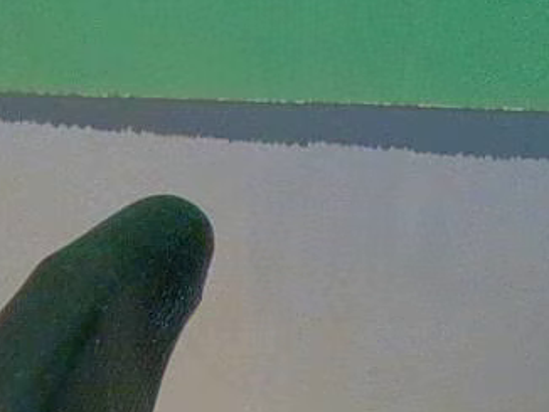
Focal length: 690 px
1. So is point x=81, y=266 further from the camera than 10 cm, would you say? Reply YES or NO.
NO
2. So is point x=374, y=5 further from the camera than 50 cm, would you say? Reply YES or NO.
NO
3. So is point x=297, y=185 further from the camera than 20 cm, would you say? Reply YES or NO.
YES
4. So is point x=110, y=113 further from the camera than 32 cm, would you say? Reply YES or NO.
NO
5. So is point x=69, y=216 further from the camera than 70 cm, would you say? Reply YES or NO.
NO
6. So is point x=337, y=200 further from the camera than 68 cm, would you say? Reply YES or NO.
NO
